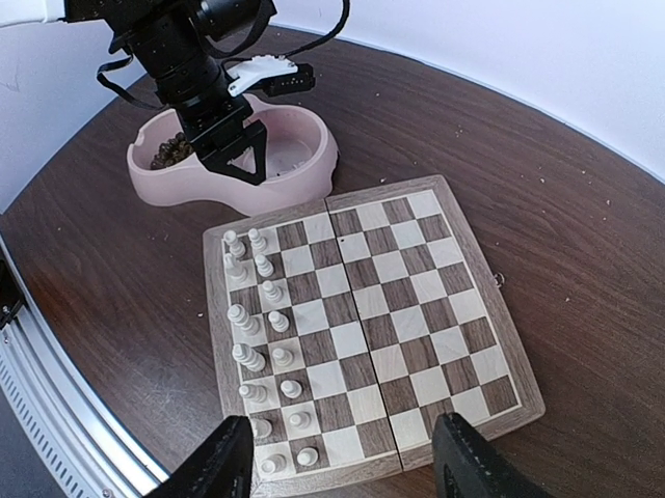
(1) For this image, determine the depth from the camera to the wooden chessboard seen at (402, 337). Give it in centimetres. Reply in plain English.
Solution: Its depth is about 31 centimetres.
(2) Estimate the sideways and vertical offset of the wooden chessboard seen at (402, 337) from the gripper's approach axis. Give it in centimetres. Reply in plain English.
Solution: Move the gripper 6 centimetres to the right and 11 centimetres down.
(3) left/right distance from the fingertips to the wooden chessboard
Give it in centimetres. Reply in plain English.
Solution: Roughly 6 centimetres to the right.
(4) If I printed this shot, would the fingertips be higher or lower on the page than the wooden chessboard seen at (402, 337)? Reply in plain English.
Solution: In the shot, the fingertips appear lower than the wooden chessboard seen at (402, 337).
